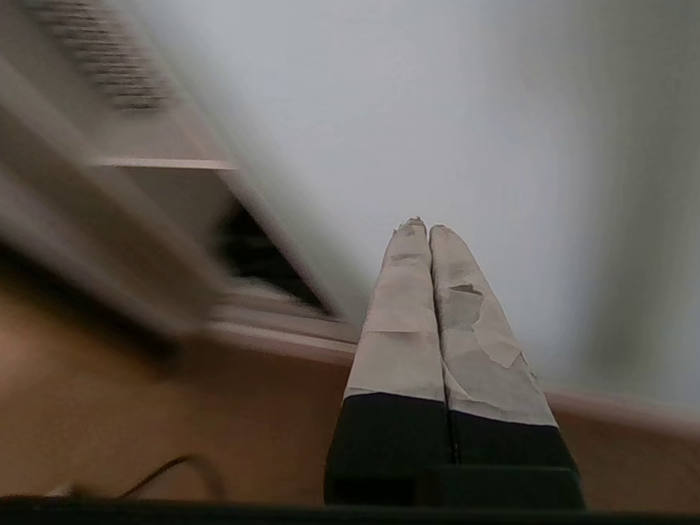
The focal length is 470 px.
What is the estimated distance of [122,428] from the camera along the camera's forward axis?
44.58 inches

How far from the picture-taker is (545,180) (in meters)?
0.398

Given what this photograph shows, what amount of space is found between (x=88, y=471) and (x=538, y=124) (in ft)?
3.945

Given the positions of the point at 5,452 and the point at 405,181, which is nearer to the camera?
the point at 405,181

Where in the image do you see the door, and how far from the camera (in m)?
(496,146), 0.383 m

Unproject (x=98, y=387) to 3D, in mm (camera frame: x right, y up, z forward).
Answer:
(-633, -316, 1217)

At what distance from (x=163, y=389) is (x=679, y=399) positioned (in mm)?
1082

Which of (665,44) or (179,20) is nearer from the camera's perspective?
(665,44)

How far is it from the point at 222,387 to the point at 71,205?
0.517 meters

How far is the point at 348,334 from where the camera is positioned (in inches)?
39.86

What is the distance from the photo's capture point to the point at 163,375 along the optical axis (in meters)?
1.183

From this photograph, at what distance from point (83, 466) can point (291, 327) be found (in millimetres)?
581

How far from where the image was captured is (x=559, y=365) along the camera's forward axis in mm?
741

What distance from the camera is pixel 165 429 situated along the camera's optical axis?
1099 mm

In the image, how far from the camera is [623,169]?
36.0cm

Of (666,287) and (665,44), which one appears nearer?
(665,44)

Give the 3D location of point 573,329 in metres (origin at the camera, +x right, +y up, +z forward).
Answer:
(0.305, -0.091, 0.616)

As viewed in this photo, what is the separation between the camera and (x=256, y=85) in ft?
1.342
